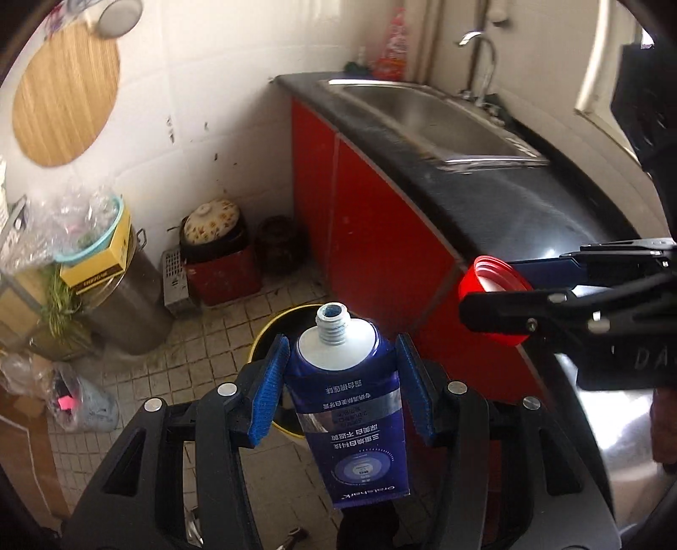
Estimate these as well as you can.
the point at <268, 214> distance from lens ... 108cm
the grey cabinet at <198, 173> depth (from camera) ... Grey cabinet not found
the bin at <275, 326> range from camera ... 46cm
proximity winner the point at <345, 192> vs the point at <361, 135> ... The point at <361, 135>
dark counter in frame ... Yes
red box (x, y) ... <224, 275>
the red cabinet at <372, 220> depth estimate ... 52cm
